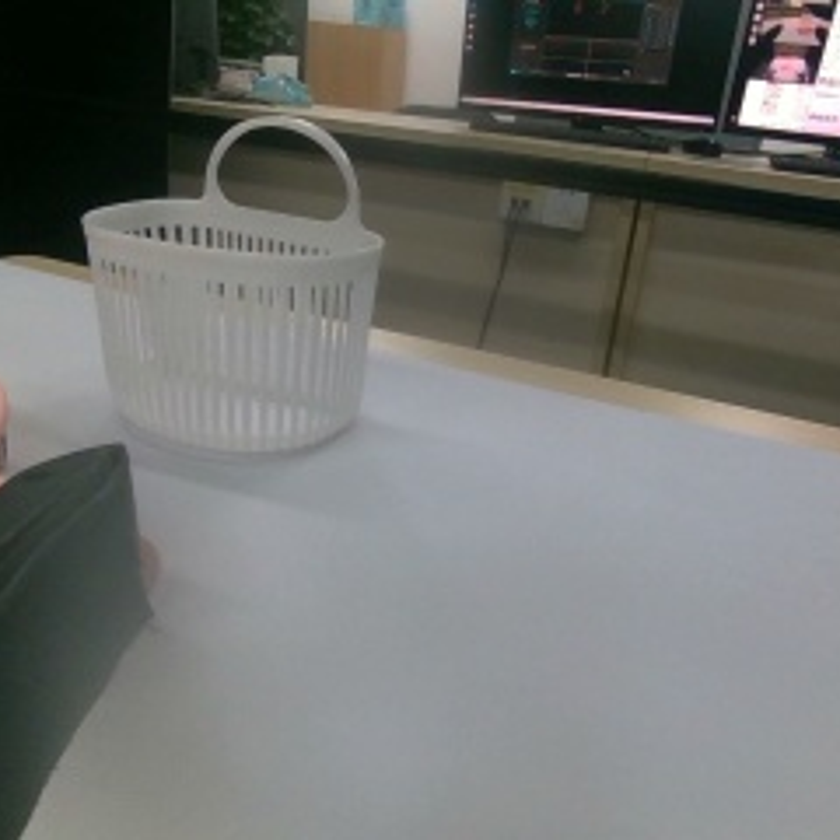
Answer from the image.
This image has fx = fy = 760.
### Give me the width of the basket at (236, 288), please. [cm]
12.5

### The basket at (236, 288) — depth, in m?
0.309

